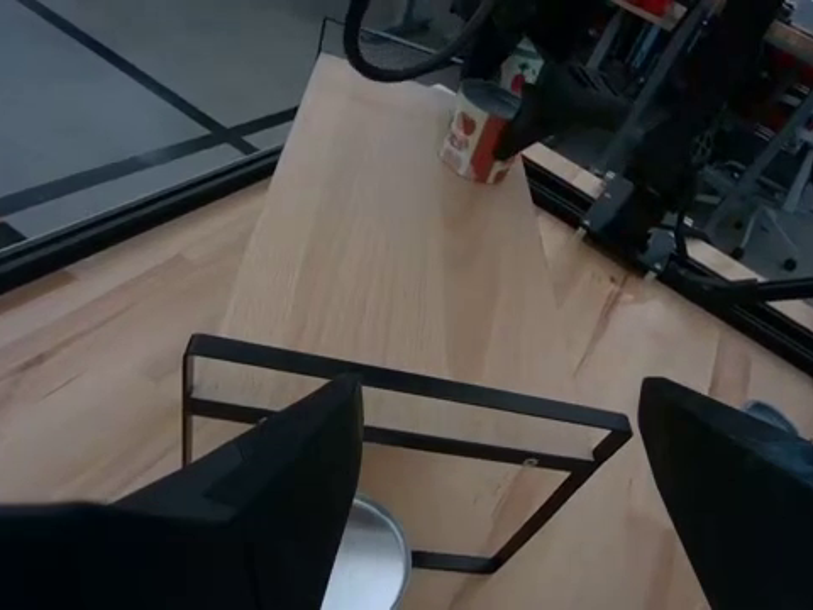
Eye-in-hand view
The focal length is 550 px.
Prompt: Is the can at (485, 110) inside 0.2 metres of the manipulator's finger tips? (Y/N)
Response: N

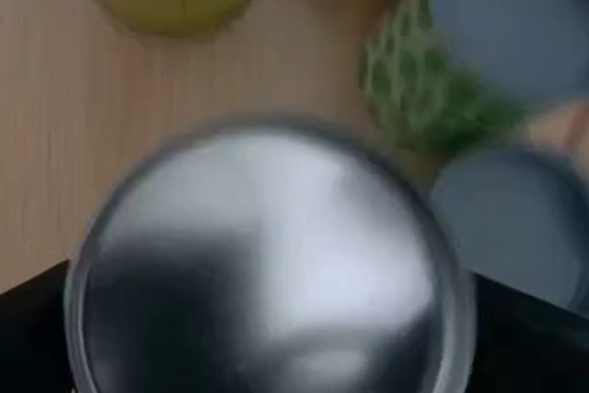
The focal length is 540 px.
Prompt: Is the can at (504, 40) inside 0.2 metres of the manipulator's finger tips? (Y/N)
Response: Y

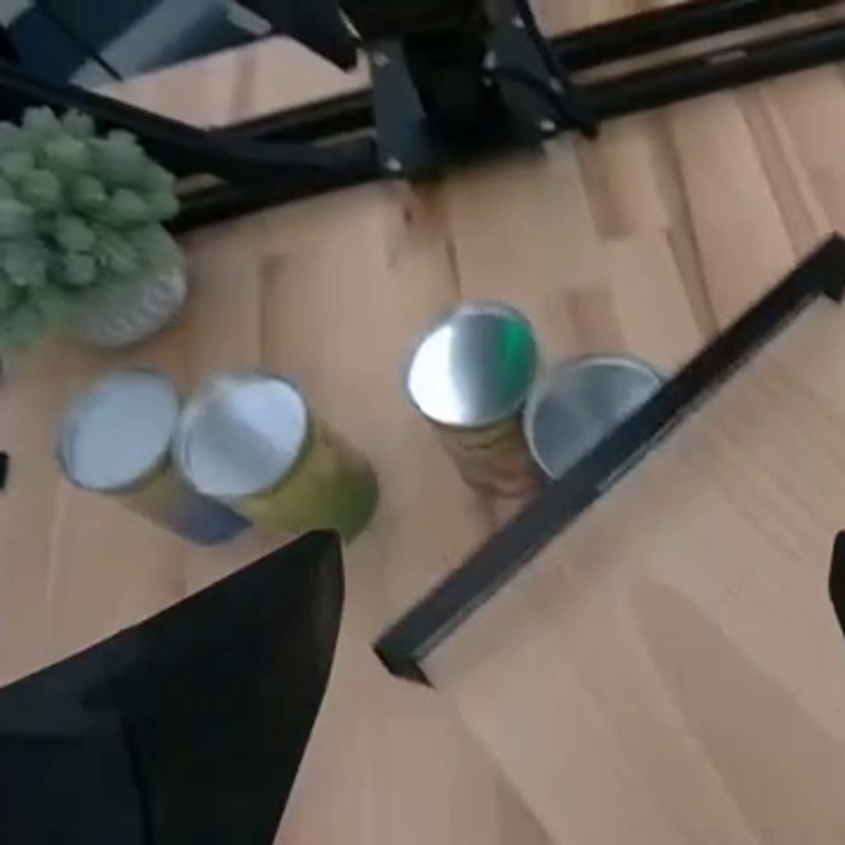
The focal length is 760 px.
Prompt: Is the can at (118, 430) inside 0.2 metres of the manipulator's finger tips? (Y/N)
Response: N

